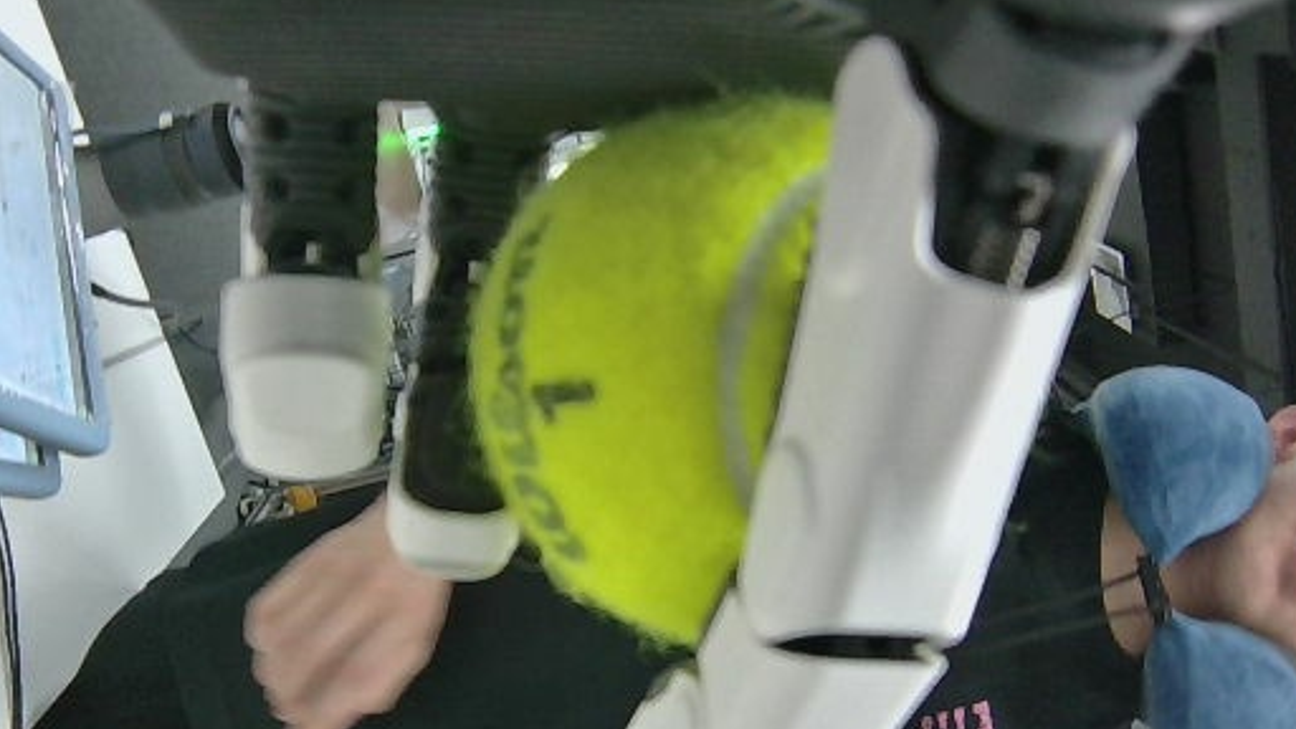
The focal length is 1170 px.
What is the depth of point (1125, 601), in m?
0.805
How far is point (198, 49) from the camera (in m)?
0.103
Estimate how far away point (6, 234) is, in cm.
65.2
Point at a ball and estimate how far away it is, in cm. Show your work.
Pixel: (651, 378)
Edge pixels: (573, 595), (679, 107)
Size in the image = sqrt((679 - 573)^2 + (595 - 107)^2) = 499 px
Actual size: about 4.6 cm
Distance from the camera = focal length * actual size / size in the image = 1170 * 4.6 / 499 = 10.8 cm
